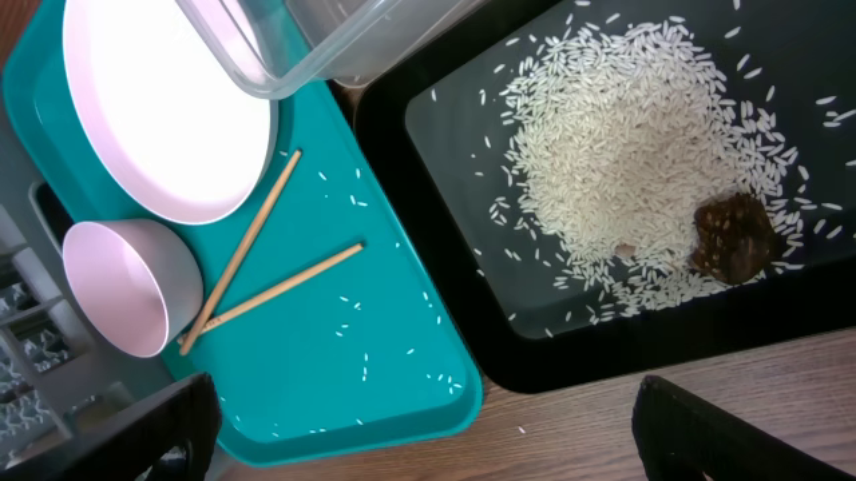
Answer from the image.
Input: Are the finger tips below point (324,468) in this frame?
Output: No
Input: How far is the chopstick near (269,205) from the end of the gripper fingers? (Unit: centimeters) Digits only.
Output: 24.7
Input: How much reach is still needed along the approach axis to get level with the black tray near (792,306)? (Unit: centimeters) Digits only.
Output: 10.3
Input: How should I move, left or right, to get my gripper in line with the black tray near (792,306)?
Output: right
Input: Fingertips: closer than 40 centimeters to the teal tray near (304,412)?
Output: Yes
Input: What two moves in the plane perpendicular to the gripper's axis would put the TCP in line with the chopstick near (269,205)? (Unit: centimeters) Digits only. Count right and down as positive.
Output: -11.1, 3.5
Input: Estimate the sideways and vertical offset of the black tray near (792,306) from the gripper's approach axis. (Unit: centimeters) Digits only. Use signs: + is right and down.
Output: 17.6, 4.4
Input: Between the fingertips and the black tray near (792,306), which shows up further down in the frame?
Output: The fingertips
